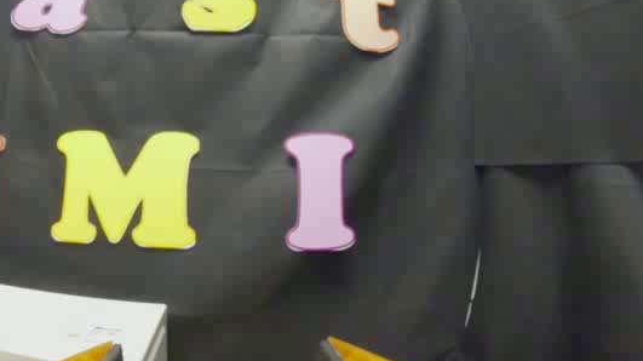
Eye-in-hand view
What's the depth of the surface at [5, 21] in this frame? Reply in plain English.
Answer: I'd estimate 65.3 cm.
what is distance of the surface at [528, 95] to the camera
Reply in plain English.
Answer: 76.8 cm, roughly.
What is the true 3D distance from the surface at [233, 213] to the surface at [460, 74]? Reply in plain English.
Answer: The distance is about 69.9 cm.
At what distance from the camera does the surface at [460, 74] appear? Reply in plain English.
Answer: Roughly 93.4 cm from the viewpoint.
Give me the range from the camera to the surface at [390, 129]. Reply in plain English.
Answer: Depth: 89.6 cm.
If I'm looking through this camera, how far away is the surface at [271, 265]? Reply in plain English.
Answer: 85.6 cm from the camera.
Range to the surface at [67, 108]? Reply in plain English.
Answer: Somewhere near 74.4 cm.
Next, the distance between the surface at [390, 129] and the surface at [528, 95]. Reply in plain English.
Answer: About 35.1 cm, straight-line.
